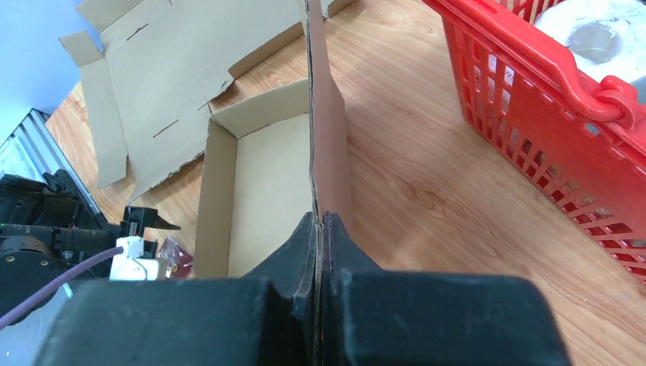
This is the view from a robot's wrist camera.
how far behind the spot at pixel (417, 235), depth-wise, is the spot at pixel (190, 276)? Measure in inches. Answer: 3.6
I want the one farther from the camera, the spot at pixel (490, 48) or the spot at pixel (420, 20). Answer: spot at pixel (420, 20)
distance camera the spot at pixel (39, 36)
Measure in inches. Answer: 25.8
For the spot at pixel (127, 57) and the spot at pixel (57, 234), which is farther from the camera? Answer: spot at pixel (127, 57)
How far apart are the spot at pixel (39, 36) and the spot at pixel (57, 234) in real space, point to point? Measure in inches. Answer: 21.7
